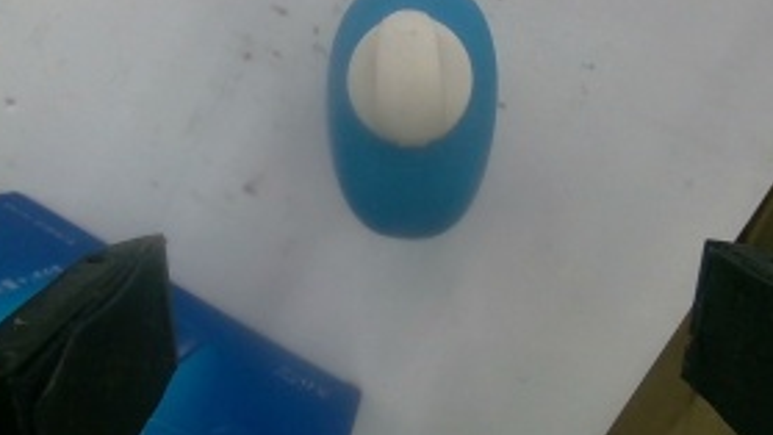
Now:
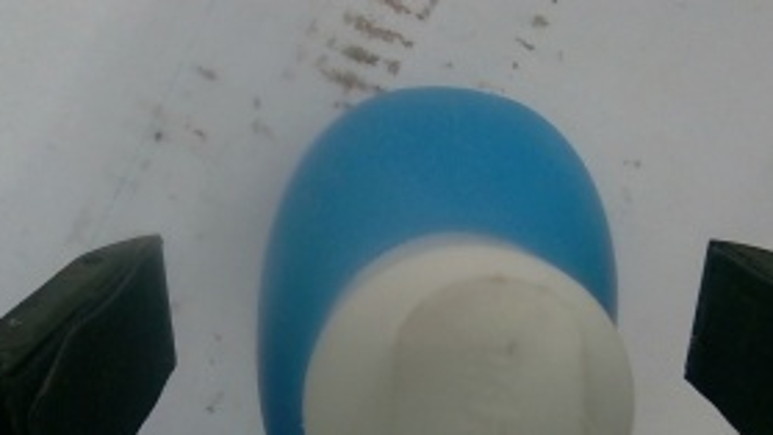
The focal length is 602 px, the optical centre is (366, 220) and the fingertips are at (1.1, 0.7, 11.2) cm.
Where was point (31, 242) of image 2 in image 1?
[161, 134]
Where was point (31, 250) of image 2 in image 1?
[161, 140]
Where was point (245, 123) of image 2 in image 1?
[307, 45]
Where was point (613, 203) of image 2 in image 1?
[573, 95]
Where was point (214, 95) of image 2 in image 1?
[286, 26]
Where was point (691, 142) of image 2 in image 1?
[634, 51]
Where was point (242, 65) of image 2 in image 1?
[304, 3]
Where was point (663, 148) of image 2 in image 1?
[612, 55]
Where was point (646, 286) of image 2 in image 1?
[598, 158]
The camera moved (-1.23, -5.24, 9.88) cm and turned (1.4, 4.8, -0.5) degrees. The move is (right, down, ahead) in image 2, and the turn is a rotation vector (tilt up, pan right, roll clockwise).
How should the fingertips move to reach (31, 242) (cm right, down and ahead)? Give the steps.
In image 1: (161, 134)
Lens distortion: small
With the camera's turn undone = (161, 134) rotated by (-1.4, -4.8, 0.5) degrees = (104, 144)
Disparity in y = 144 - 242 = -98 px
Pixels from centre = 144 - 220 = -76 px
Depth = (focal length × move down - pixels from centre × move ahead) / disparity = (602 × (-5.24) - (-76) × 9.88) / (-98) = (-3154.48 - (-750.88)) / (-98) = -2403.6 / (-98) = 24.5 cm
Right of the camera = (x - centre x) × depth / focal length = (31 - 366) × 24.5 / 602 = -13.6 cm
Down from the camera = (y - centre y) × depth / focal length = (242 - 220) × 24.5 / 602 = 0.9 cm
Offset = (right, down, depth) - fingertips = (-13.6, 0.9, 24.5) - (1.1, 0.7, 11.2) = (-14.7, 0.2, 13.3) cm
Between the fingers? no
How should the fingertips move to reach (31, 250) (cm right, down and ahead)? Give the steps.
In image 1: (161, 140)
Lens distortion: small
With the camera's turn undone = (161, 140) rotated by (-1.4, -4.8, 0.5) degrees = (104, 150)
Disparity in y = 150 - 250 = -100 px
Pixels from centre = 150 - 220 = -70 px
Depth = (focal length × move down - pixels from centre × move ahead) / disparity = (602 × (-5.24) - (-70) × 9.88) / (-100) = (-3154.48 - (-691.6)) / (-100) = -2462.88 / (-100) = 24.6 cm
Right of the camera = (x - centre x) × depth / focal length = (31 - 366) × 24.6 / 602 = -13.7 cm
Down from the camera = (y - centre y) × depth / focal length = (250 - 220) × 24.6 / 602 = 1.2 cm
Offset = (right, down, depth) - fingertips = (-13.7, 1.2, 24.6) - (1.1, 0.7, 11.2) = (-14.8, 0.5, 13.4) cm
Between the fingers? no
